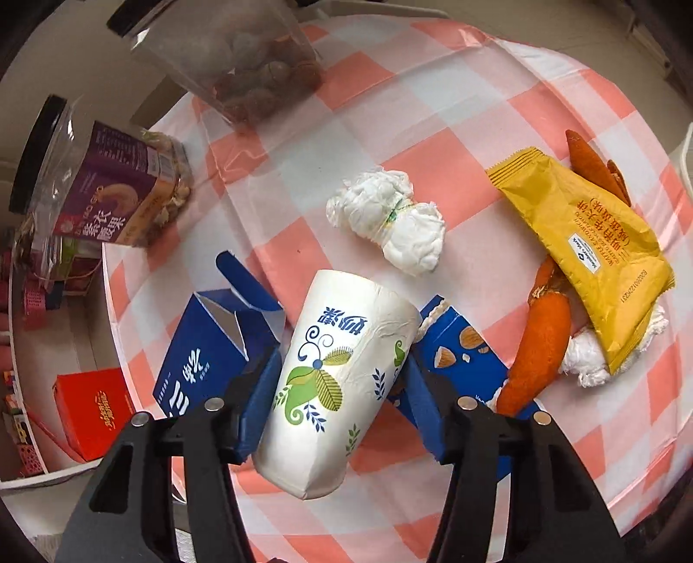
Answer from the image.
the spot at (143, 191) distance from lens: 15.7 cm
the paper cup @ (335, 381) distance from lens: 8.8 cm
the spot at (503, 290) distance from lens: 12.7 cm
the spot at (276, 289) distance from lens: 16.6 cm
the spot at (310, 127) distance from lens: 16.5 cm
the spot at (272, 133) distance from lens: 17.5 cm
